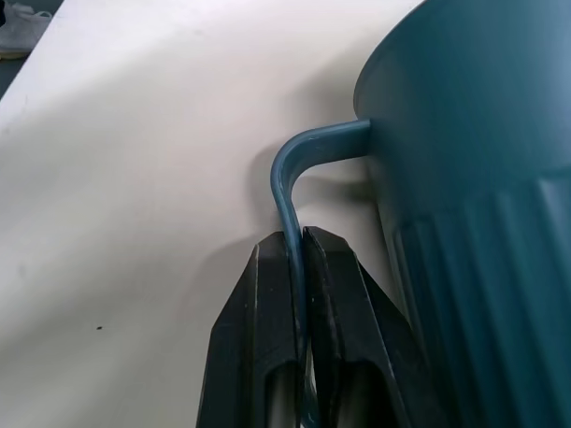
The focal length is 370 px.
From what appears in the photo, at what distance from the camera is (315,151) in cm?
9.8

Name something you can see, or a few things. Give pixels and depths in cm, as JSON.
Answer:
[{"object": "mug", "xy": [481, 146], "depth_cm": 7.2}]

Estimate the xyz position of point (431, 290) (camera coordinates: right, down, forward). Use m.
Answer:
(0.030, 0.015, 0.075)

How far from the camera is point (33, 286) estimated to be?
0.334 ft

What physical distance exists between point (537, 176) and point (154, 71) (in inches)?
4.68

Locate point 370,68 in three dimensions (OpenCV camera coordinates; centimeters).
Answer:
(2.1, -3.6, 9.1)

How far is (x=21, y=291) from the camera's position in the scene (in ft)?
0.332

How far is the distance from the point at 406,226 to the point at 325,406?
40 millimetres

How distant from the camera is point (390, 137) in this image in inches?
3.41

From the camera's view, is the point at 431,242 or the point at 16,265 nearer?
the point at 431,242

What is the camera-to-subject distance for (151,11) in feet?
0.452

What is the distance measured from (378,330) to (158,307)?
6.6 cm

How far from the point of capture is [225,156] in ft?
0.391

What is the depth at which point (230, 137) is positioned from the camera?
12.2 centimetres

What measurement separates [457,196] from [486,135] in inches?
0.52

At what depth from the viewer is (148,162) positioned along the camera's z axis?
0.117 metres

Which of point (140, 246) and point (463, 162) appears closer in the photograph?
point (463, 162)
